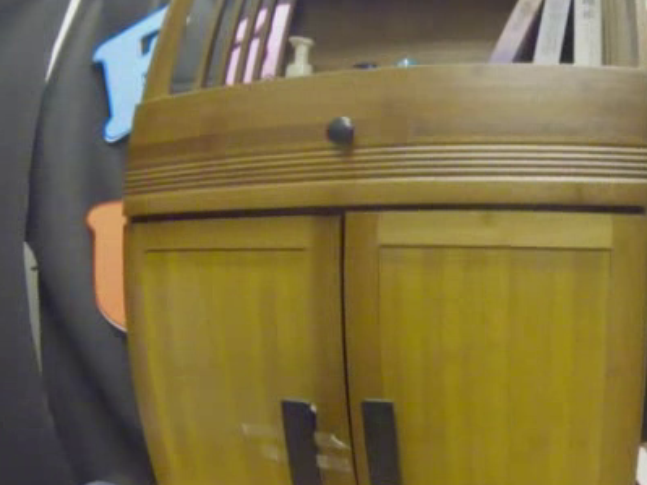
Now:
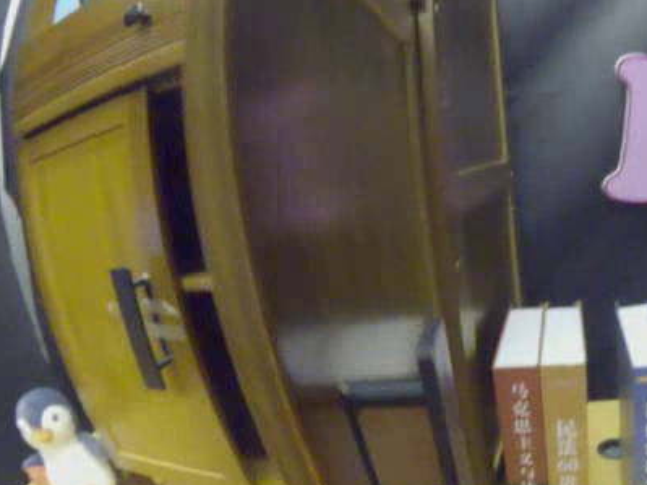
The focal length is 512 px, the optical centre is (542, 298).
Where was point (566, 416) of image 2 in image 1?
out of view
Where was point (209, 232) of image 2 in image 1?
moved
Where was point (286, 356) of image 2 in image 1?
moved
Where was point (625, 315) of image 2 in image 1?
out of view
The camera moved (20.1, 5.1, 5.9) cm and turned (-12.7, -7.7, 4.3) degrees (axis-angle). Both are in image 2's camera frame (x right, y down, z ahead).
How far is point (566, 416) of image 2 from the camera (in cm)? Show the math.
In image 1: out of view, so can't triangulate
Depth ≈ 36.5 cm
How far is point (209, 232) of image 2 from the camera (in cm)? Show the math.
In image 1: it moved, so can't triangulate
Depth ≈ 8.4 cm
